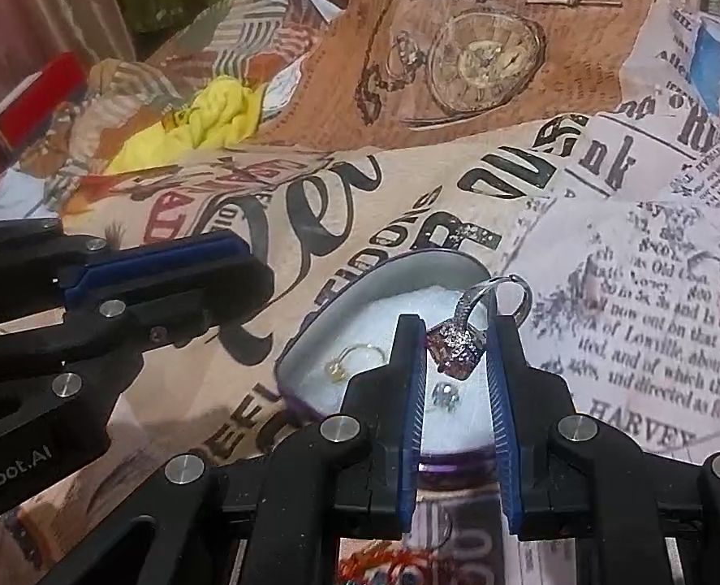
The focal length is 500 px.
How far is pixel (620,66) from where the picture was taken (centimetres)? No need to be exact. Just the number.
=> 35
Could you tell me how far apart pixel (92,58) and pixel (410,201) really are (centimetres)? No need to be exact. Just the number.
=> 178
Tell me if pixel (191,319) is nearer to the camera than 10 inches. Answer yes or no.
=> Yes
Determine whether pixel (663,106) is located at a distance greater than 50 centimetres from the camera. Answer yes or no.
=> No
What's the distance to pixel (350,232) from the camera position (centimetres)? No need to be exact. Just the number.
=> 31
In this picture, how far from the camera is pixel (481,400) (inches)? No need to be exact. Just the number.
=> 7
